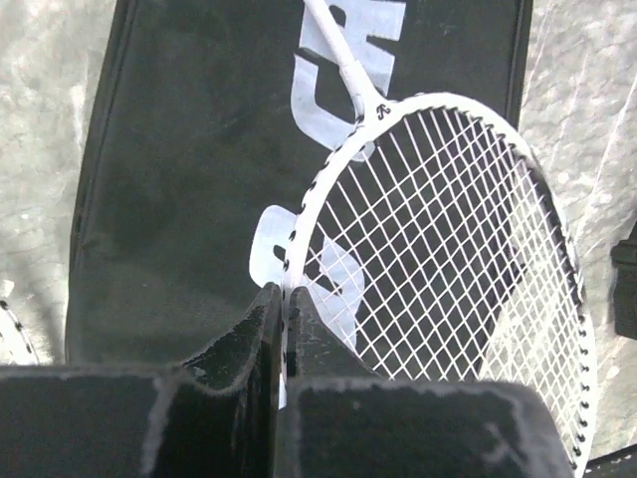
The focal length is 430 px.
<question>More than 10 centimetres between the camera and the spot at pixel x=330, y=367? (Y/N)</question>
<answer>N</answer>
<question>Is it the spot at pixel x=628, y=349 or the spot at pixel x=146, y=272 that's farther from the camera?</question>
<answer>Looks like the spot at pixel x=628, y=349.</answer>
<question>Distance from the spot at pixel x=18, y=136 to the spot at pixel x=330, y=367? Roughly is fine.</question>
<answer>My estimate is 18 centimetres.</answer>
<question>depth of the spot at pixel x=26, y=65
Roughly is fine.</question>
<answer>17 centimetres from the camera.</answer>
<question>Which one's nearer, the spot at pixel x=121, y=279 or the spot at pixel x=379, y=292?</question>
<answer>The closer one is the spot at pixel x=121, y=279.</answer>
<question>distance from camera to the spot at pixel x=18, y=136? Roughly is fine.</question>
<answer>18 centimetres.</answer>
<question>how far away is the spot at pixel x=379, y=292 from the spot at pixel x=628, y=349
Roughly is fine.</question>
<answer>The distance is about 22 centimetres.</answer>
